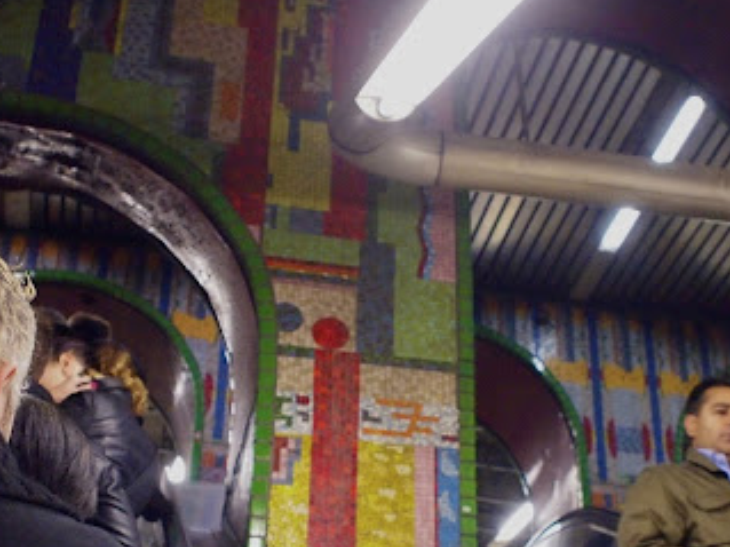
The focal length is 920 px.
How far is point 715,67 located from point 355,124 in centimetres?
349

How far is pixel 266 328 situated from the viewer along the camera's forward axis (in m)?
4.69

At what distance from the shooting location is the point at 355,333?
4.81 meters

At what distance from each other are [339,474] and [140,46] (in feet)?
8.59

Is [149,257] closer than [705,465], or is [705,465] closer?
[705,465]

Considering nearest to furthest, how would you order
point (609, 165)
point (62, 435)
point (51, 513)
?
point (51, 513), point (62, 435), point (609, 165)

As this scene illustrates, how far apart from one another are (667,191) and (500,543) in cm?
572

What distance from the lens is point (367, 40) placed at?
5.66m

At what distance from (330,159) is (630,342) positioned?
6.42 meters

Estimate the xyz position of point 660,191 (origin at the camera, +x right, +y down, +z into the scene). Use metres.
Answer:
(1.40, -0.39, 4.38)

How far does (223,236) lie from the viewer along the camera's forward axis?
16.4 feet

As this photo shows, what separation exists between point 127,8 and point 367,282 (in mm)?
2086

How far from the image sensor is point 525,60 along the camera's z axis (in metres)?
7.76

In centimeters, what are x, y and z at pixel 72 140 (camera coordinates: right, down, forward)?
(-153, -68, 500)

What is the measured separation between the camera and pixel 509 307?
414 inches

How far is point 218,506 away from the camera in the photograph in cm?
785

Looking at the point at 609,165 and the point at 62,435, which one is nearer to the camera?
the point at 62,435

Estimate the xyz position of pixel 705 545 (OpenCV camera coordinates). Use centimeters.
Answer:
(105, 83, 273)

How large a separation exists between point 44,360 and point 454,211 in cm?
270

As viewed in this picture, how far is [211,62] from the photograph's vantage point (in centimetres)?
537

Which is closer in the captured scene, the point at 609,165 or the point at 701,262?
the point at 609,165

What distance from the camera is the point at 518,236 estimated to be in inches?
389

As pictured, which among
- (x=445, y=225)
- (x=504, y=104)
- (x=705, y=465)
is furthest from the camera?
(x=504, y=104)
